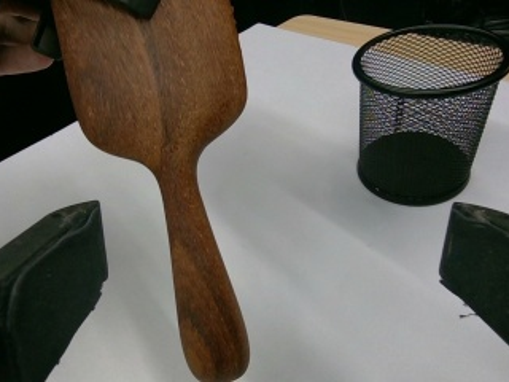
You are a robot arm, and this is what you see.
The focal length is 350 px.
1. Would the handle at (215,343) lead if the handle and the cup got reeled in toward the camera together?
yes
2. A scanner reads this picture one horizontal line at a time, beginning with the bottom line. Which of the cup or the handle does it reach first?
the handle
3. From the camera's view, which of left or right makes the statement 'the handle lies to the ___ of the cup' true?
left
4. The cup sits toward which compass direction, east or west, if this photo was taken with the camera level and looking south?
west
